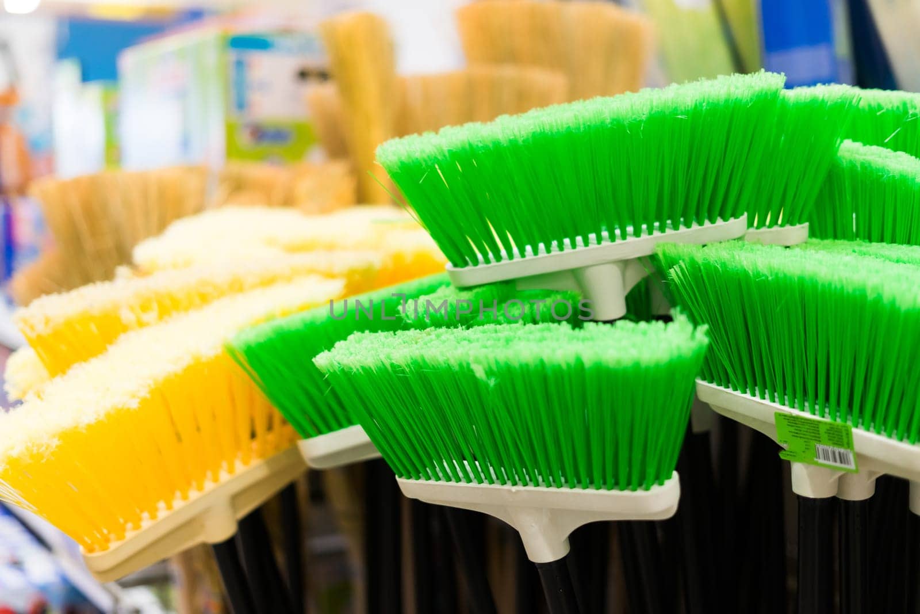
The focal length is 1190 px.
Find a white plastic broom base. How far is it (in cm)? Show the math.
Location: (593, 265)
Endpoints: (455, 285), (743, 235)
Size in the image = √((743 − 455)² + (285 − 235)²) = 292 px
Real size ≈ 21.3 cm
Distance from the camera = focal length × real size ÷ size in the image = 1190 × 21.3 ÷ 292 = 86.8 cm
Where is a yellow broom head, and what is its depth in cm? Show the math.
Location: (168, 298)
Endpoints: (22, 331), (375, 254)
Size in the image = √((375 − 22)² + (331 − 254)²) = 361 px
Real size ≈ 33.0 cm
Distance from the camera = focal length × real size ÷ size in the image = 1190 × 33.0 ÷ 361 = 108.8 cm
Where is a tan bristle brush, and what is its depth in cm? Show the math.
Location: (363, 91)
Endpoints: (356, 12), (376, 202)
Size in the image = √((376 − 356)² + (202 − 12)²) = 191 px
Real size ≈ 26.5 cm
Distance from the camera = focal length × real size ÷ size in the image = 1190 × 26.5 ÷ 191 = 165.1 cm
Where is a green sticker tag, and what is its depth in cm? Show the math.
Location: (816, 442)
Endpoints: (777, 426), (855, 457)
Size in the image = √((855 − 777)² + (457 − 426)²) = 84 px
Real size ≈ 5.5 cm
Distance from the camera = focal length × real size ÷ size in the image = 1190 × 5.5 ÷ 84 = 77.9 cm
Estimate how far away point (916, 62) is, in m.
1.134
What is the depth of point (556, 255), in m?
0.874
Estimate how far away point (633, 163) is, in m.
0.858
